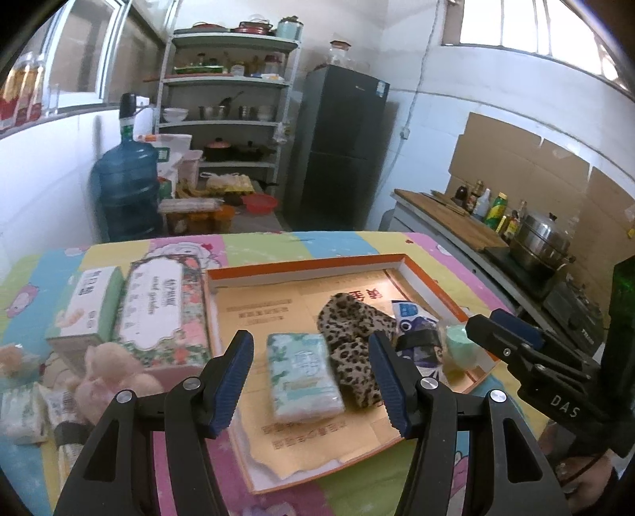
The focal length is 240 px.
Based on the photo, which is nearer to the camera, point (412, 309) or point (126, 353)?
point (126, 353)

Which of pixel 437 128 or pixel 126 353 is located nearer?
pixel 126 353

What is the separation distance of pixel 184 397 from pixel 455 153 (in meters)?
1.79

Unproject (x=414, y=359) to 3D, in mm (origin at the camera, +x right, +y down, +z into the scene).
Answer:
(100, 87, 217)

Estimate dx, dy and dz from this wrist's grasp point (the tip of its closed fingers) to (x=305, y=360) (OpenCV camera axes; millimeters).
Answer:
(-6, 38, 62)

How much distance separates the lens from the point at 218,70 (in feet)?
4.06

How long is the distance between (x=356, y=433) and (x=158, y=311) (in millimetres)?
192

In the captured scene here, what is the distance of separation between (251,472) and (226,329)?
0.480ft

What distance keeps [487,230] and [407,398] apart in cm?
133.8

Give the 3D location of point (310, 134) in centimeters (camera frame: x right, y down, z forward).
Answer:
(-2.0, -104.3, 165.7)

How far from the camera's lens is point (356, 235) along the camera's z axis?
1.586ft

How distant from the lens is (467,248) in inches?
32.01

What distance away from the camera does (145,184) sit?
2.377 feet

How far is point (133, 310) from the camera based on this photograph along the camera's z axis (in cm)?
16.2

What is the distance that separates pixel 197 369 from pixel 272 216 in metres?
1.07

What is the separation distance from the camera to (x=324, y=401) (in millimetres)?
168

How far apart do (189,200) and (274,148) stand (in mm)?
1160

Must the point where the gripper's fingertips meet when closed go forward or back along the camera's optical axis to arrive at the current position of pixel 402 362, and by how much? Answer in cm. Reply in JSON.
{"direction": "back", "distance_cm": 4.1}

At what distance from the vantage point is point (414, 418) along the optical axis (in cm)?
6.4

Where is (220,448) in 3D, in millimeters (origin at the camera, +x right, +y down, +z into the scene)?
(-72, 136, 143)

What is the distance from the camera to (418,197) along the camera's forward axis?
1.18 meters

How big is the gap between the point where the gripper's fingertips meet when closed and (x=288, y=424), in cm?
10.0

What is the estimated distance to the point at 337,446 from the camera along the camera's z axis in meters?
0.16

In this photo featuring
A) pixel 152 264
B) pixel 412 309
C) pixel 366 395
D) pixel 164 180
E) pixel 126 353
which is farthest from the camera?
pixel 164 180

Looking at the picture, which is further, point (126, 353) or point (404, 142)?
point (404, 142)

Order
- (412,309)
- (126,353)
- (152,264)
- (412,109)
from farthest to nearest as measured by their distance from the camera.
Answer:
(412,109), (412,309), (152,264), (126,353)

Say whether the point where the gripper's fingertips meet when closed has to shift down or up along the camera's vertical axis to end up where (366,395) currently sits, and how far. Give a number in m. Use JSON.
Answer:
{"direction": "down", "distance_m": 0.069}
